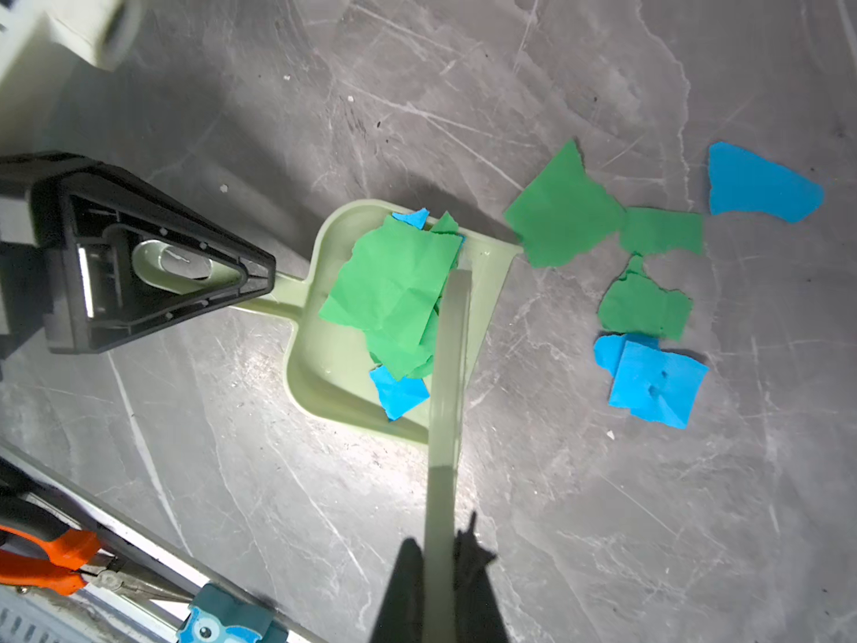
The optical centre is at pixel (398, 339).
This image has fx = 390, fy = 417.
Express the location of the pale green dustpan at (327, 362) relative to the camera as a 3D vector in millimeters, with the axes being x forward, y left, z up.
(240, 62, -16)

